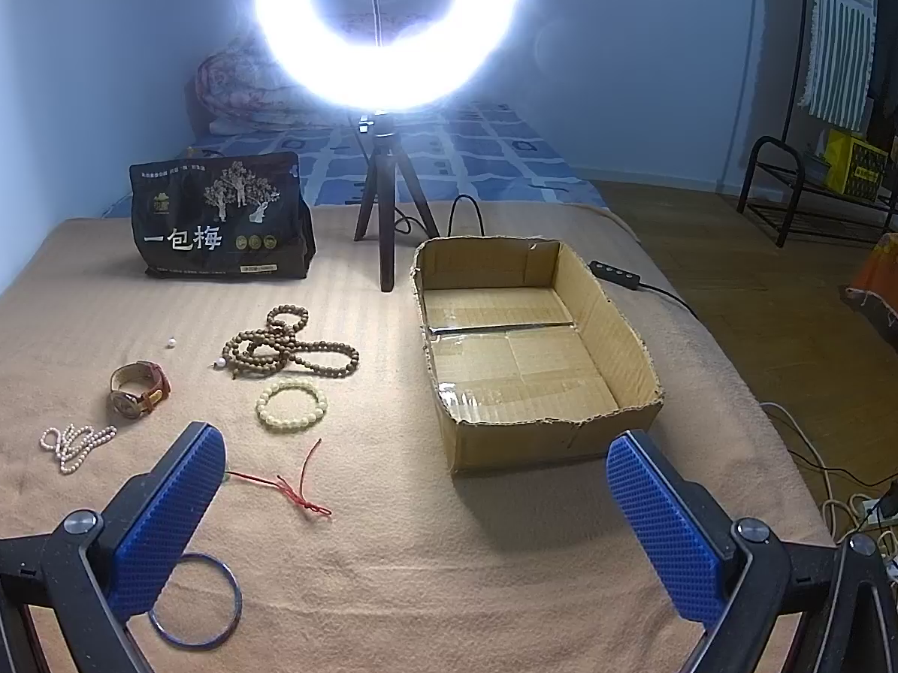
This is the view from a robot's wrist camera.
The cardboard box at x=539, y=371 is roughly 18.7 cm across.
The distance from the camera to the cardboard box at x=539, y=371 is 40.8 cm.
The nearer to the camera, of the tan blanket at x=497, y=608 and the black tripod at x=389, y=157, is the tan blanket.
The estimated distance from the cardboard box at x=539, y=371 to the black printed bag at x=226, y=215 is 39.5 cm.
